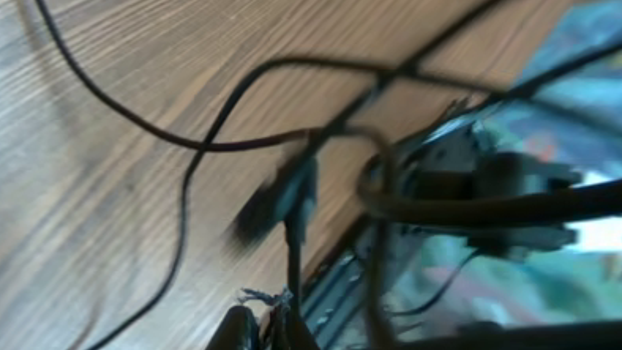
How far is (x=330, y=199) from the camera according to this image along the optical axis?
0.490 metres

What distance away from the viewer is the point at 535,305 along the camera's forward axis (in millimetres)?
1472

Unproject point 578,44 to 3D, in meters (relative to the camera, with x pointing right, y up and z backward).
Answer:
(0.465, 0.228, -0.920)

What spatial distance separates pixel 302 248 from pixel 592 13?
708 millimetres

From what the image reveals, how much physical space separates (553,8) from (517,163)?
47.6 cm

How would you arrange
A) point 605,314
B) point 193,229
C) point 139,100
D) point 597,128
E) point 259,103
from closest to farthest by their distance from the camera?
point 139,100 < point 193,229 < point 259,103 < point 597,128 < point 605,314

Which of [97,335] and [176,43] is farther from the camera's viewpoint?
[176,43]

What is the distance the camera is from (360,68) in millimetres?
513

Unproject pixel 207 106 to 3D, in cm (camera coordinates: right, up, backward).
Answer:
(-8.2, 5.4, -40.1)

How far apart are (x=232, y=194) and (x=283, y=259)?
0.259ft

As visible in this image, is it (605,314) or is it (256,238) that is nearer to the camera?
(256,238)

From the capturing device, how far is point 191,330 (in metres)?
0.397

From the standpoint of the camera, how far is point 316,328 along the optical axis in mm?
456

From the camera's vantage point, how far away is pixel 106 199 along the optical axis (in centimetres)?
34.9

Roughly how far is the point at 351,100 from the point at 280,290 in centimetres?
19.4

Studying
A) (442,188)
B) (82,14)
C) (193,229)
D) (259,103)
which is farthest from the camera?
(442,188)

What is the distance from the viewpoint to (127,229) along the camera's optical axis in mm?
360

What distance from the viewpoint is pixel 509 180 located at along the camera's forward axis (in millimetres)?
413

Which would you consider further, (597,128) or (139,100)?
(597,128)

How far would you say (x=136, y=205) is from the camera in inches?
14.33

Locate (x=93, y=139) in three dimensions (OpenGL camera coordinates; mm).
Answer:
(-150, 24, -343)

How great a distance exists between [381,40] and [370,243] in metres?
0.208

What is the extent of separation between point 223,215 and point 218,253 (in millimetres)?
30
